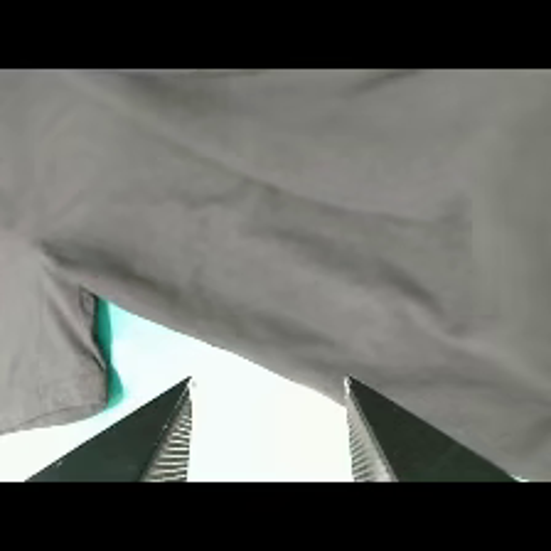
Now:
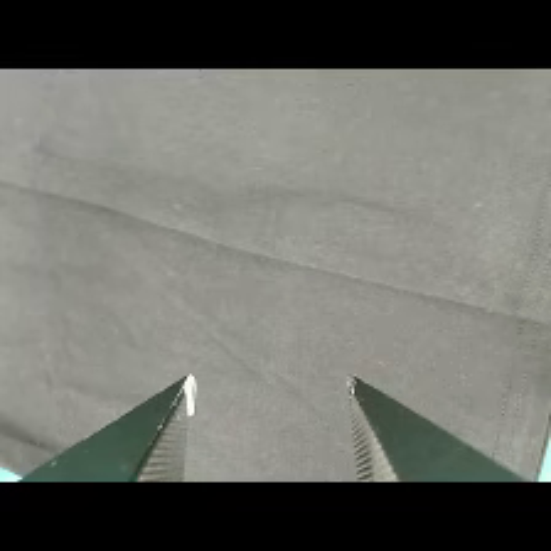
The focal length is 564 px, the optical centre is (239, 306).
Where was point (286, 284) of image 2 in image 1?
[412, 353]
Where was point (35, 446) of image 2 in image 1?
hidden
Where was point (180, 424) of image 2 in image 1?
on the gripper
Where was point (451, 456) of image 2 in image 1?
on the gripper
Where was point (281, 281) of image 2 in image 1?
[407, 349]
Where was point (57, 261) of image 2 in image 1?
[165, 279]
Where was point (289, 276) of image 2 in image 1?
[417, 346]
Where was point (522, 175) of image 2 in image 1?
out of view
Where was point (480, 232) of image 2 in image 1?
out of view
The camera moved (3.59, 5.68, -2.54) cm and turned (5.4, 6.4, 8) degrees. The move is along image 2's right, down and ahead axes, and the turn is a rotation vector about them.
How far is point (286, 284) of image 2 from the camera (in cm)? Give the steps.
Match in image 1: (412, 353)
Lens distortion: small
Without the rotation = (412, 353) rotated by (-5.4, -6.4, -8) degrees = (355, 385)
Disparity in y = 385 - 284 = 101 px
Pixels from centre = 385 - 306 = 79 px
Depth = (focal length * move down - pixels from centre * move ahead) / disparity = (564 * 5.68 - 79 * (-2.54)) / 101 = (3203.52 - (-200.66)) / 101 = 3404.18 / 101 = 33.7 cm
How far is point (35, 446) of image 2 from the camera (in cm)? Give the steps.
Match in image 1: hidden, so can't triangulate
Depth ≈ 43.8 cm
